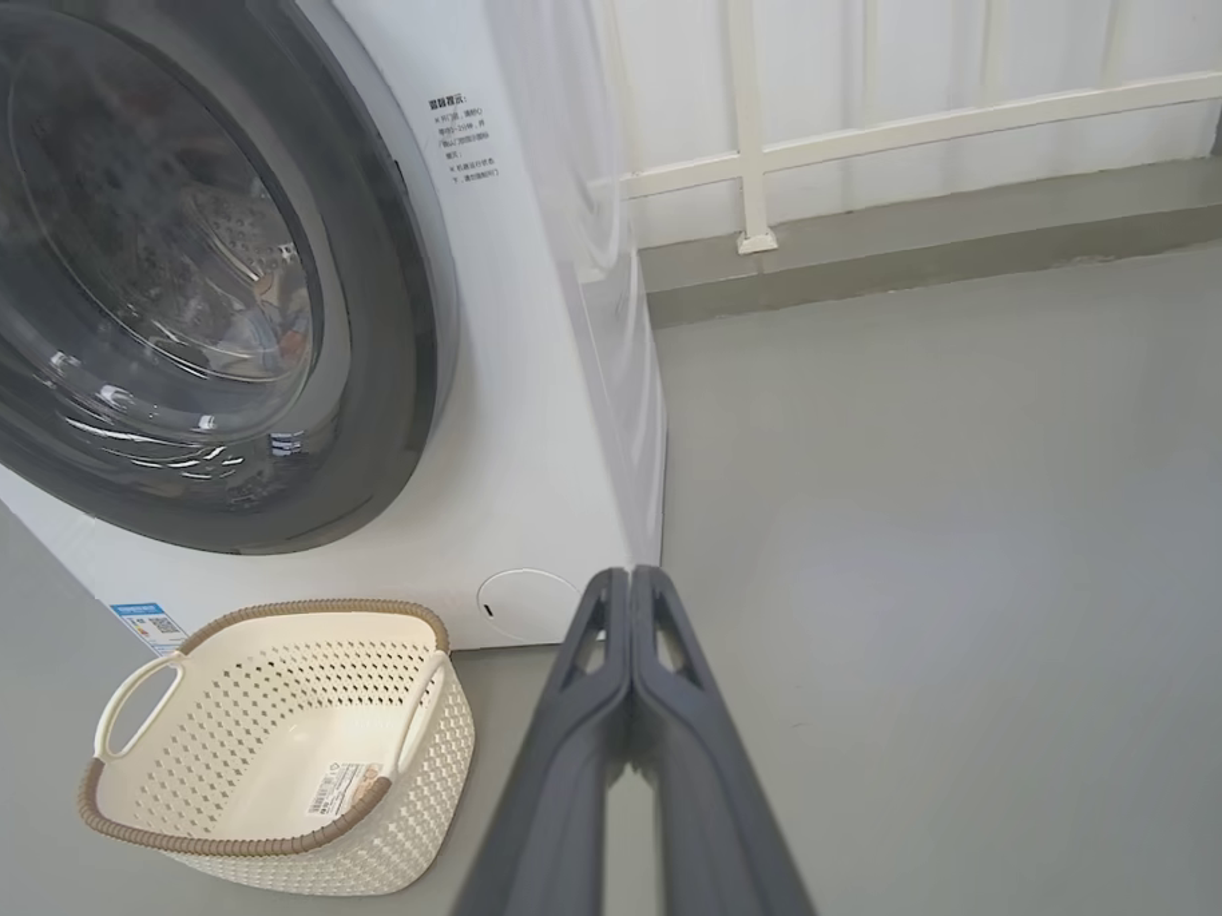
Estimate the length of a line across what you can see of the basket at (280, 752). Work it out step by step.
Real size ≈ 22.4 cm
Edges: (245, 882), (322, 603)
Size in pixels = √((322 − 245)² + (882 − 603)²) = 289 px
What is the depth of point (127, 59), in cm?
37.1
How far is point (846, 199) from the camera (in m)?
1.248
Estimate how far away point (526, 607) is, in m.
0.601
